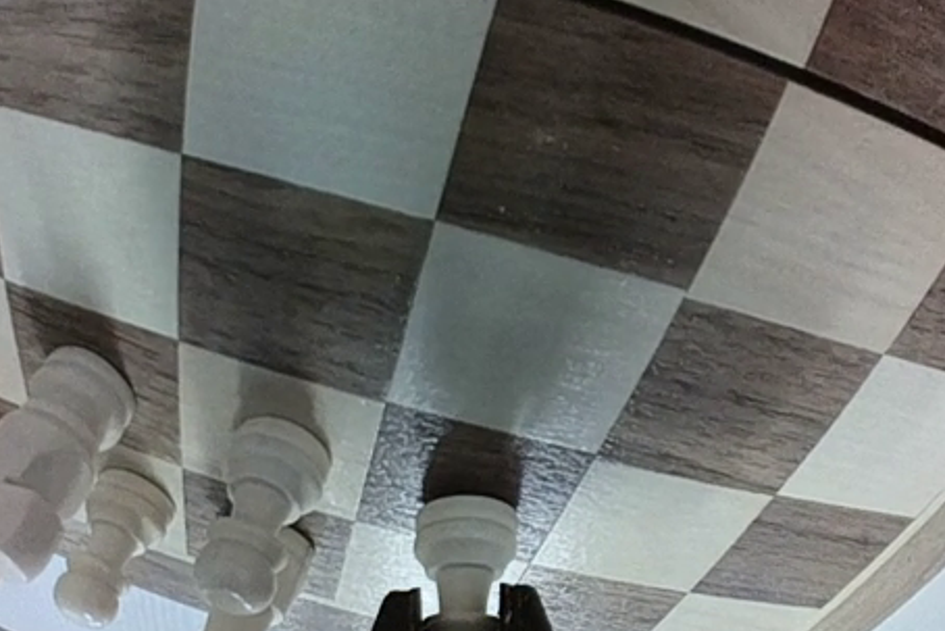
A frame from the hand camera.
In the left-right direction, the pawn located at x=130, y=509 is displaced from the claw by 5.8 centimetres left.
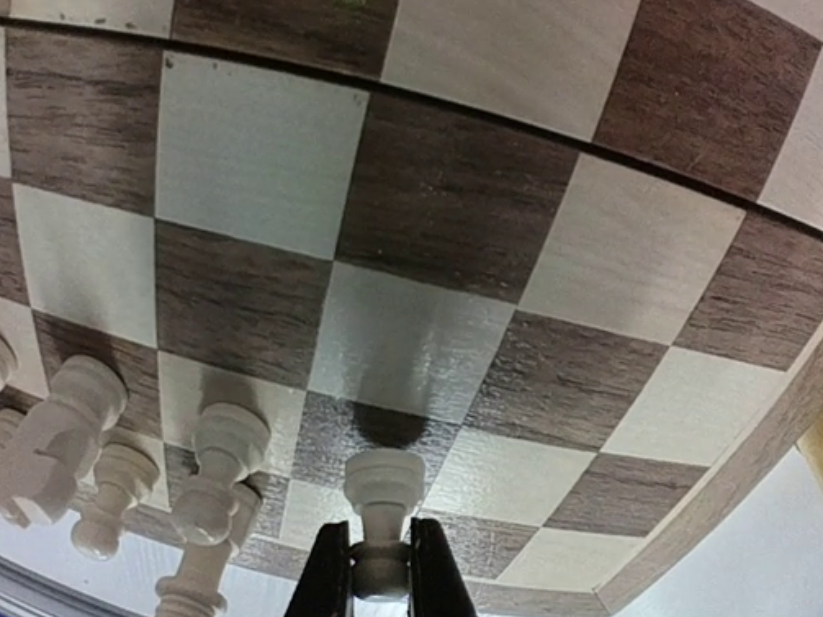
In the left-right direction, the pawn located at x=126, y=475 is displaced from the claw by 6.0 centimetres left.
